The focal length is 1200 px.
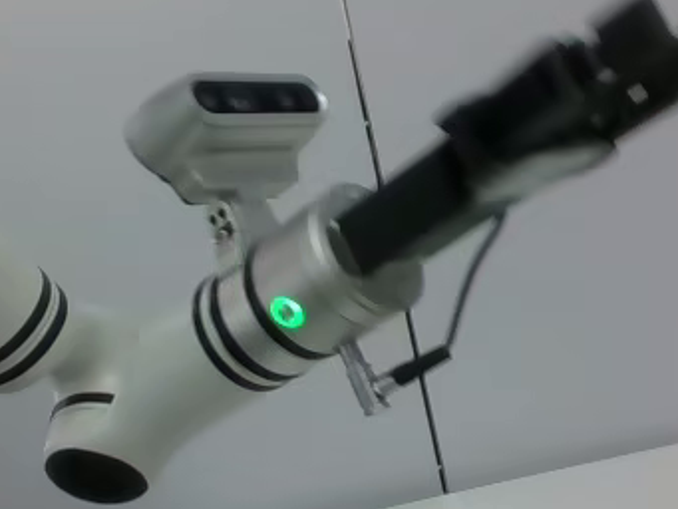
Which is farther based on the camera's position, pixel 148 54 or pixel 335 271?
pixel 148 54

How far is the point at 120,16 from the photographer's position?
77.7 cm

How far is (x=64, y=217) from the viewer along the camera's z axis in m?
0.79

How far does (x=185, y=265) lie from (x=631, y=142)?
1.003 feet

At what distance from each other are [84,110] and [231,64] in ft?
0.33

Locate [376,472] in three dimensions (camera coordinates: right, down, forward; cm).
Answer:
(2.6, 15.2, 83.6)

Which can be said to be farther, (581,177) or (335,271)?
(581,177)

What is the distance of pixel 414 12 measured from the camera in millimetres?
789

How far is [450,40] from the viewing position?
2.603 ft

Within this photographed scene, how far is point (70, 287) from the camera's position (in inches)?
31.33

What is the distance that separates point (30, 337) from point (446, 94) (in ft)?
1.22

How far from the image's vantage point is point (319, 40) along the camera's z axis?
787 mm

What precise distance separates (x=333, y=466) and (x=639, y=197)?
275 millimetres

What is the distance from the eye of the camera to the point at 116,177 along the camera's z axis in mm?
789

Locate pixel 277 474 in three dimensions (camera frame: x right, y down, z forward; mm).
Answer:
(-43, 153, 833)

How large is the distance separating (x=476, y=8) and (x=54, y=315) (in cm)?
38.8

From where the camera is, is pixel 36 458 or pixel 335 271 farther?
pixel 36 458

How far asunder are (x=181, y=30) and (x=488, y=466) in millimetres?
359

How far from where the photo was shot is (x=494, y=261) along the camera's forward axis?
0.81 meters

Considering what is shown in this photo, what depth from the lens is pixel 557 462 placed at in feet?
2.74

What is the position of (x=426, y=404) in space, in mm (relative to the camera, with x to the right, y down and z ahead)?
(60, 103, 826)
